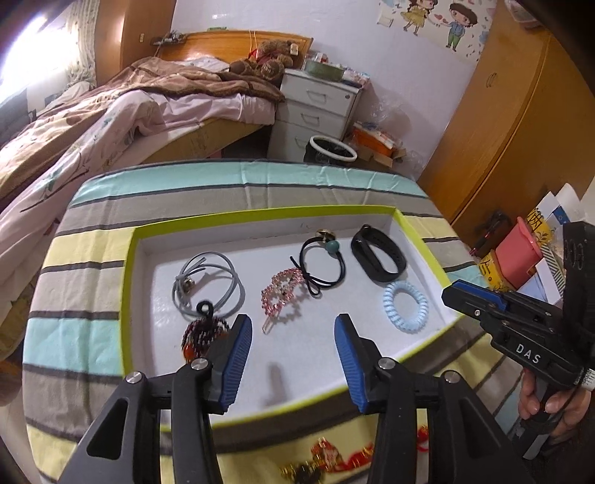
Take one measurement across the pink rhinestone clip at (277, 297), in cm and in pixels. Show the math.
Actual size ≈ 2.2 cm
Endpoints: (265, 287), (286, 304)
Apparent size = √((286 - 265)² + (304 - 287)²) = 27 px
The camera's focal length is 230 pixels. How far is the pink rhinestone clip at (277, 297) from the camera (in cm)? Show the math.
Distance from the camera = focal length · actual size / apparent size = 230 · 2.2 / 27 = 18.7 cm
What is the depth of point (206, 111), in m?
0.672
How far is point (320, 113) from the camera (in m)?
0.997
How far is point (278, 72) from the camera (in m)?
0.865
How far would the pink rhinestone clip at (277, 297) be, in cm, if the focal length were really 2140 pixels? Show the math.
Distance from the camera = focal length · actual size / apparent size = 2140 · 2.2 / 27 = 174.4 cm
